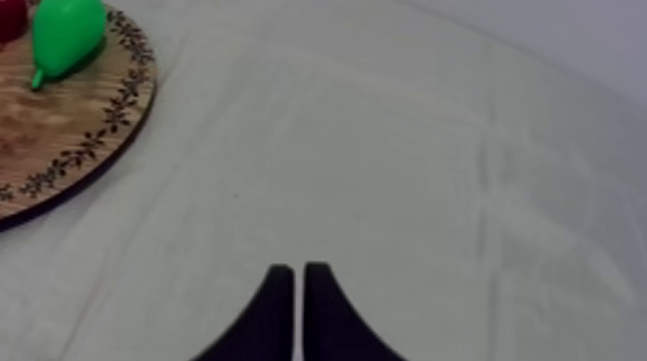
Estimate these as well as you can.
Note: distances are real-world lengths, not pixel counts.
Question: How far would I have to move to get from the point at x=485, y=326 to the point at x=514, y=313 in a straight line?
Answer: 2.8 centimetres

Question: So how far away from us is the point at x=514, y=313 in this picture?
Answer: 32.8 centimetres

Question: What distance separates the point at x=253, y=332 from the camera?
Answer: 8.0 centimetres

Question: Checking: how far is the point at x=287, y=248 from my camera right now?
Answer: 32.9 centimetres

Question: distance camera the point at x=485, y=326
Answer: 31.6 centimetres

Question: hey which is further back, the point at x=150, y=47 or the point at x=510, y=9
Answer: The point at x=510, y=9

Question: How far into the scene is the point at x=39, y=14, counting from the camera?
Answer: 36.8 centimetres

